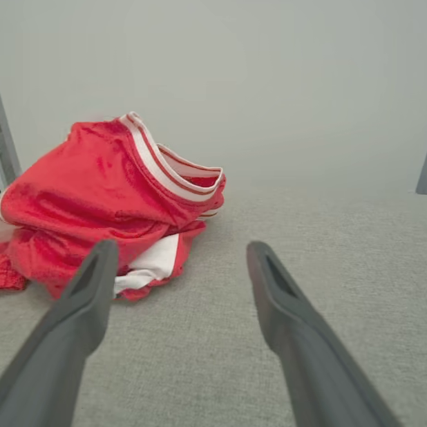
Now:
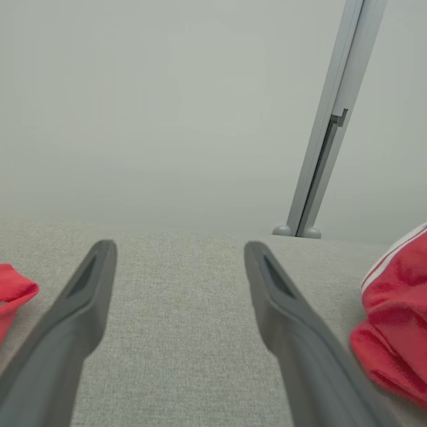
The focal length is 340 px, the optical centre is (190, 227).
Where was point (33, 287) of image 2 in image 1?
[205, 219]
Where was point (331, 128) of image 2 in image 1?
out of view
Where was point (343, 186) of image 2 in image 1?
out of view
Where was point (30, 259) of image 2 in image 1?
hidden
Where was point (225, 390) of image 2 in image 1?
[381, 302]
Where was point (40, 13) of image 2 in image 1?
[172, 4]
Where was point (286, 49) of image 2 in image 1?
[416, 3]
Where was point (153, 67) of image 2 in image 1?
[275, 40]
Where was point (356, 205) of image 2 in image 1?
out of view
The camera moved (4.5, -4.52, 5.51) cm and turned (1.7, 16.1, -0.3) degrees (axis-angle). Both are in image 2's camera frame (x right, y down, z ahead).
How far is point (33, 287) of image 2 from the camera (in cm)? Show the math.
Same point in image 1: (205, 219)
Lens distortion: small
With the camera's turn undone = (205, 219) rotated by (-1.7, -16.1, 0.3) degrees = (108, 229)
Parallax in x = 108 − 33 = 75 px
Pixels from centre = 108 − 190 = -82 px
Depth = (focal length × move right − pixels from centre × move ahead) ÷ parallax = (340 × 4.5 − (-82) × 5.51) ÷ 75 = (1530 − (-451.82)) ÷ 75 = 1981.82 ÷ 75 = 26.4 cm
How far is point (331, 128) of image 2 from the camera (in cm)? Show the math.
Same point in image 1: out of view, so can't triangulate
Estimated depth ≈ 67.6 cm
